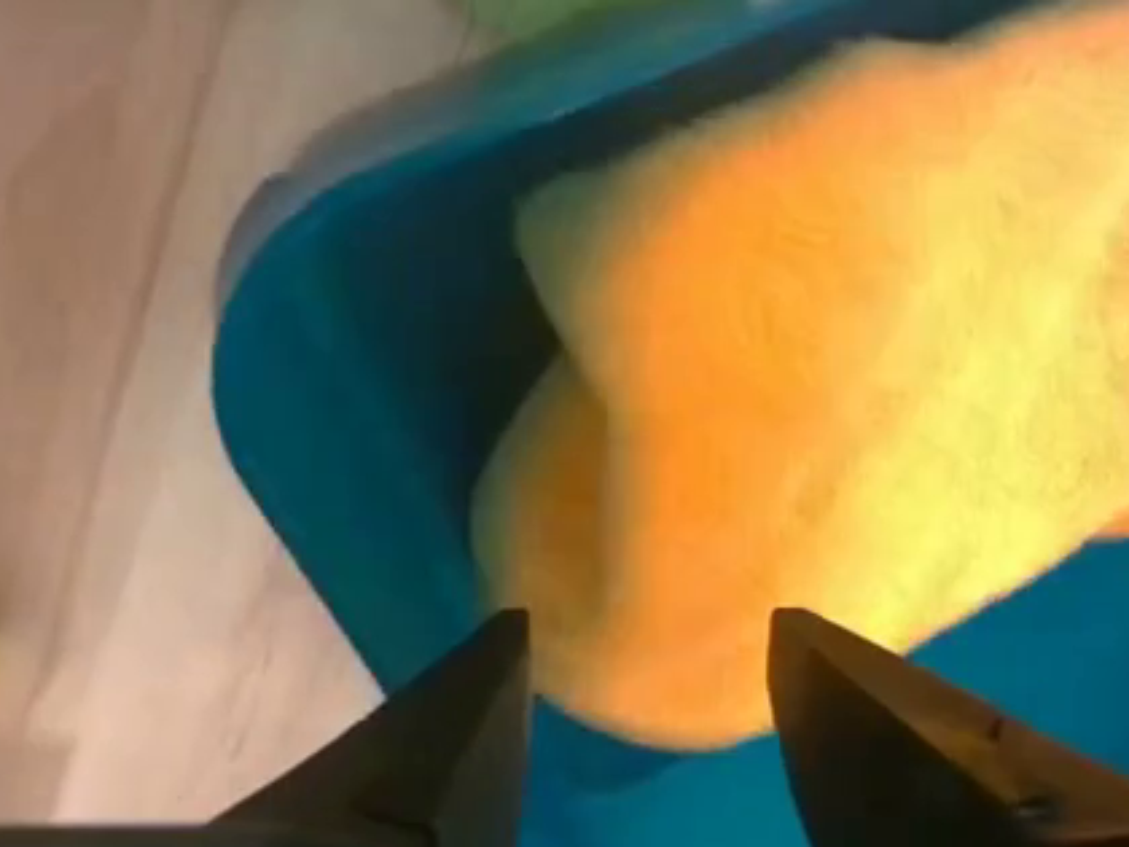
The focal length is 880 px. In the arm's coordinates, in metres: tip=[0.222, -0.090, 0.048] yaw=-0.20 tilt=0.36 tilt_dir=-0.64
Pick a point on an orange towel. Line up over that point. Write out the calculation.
Orange towel: at (912, 321)
Going straight down, the gripper lands at: (591, 544)
Offset right in the image ≈ 0.044 m
Offset up in the image ≈ 0.030 m
Image right, in the arm's axes = (cos(yaw), sin(yaw)) = (cos(-0.20), sin(-0.20)) = (0.980, -0.199)
Image up, in the arm's axes = (-sin(yaw), cos(yaw)) = (0.199, 0.980)
Move = offset right * image right + offset up * image up = 0.044 * (0.980, -0.199) + 0.030 * (0.199, 0.980) = (0.049, 0.021) m
Goal = tip + move = (0.222, -0.090) + (0.049, 0.021) = (0.271, -0.069) m
Length of the move = sqrt(0.049^2 + 0.021^2) = 0.053 m
Lined up to begin with (within 0.02 m)? 0.053 >= 0.02, so no
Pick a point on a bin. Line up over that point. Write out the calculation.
Bin: at (353, 404)
Going straight down, the gripper lands at: (591, 544)
Offset right in the image ≈ -0.029 m
Offset up in the image ≈ 0.011 m
Image right, in the arm's axes = (cos(yaw), sin(yaw)) = (cos(-0.20), sin(-0.20)) = (0.980, -0.199)
Image up, in the arm's axes = (-sin(yaw), cos(yaw)) = (0.199, 0.980)
Move = offset right * image right + offset up * image up = -0.029 * (0.980, -0.199) + 0.011 * (0.199, 0.980) = (-0.026, 0.017) m
Goal = tip + move = (0.222, -0.090) + (-0.026, 0.017) = (0.196, -0.073) m
Length of the move = sqrt((-0.026)^2 + 0.017^2) = 0.031 m
Lined up to begin with (within 0.02 m)? 0.031 >= 0.02, so no
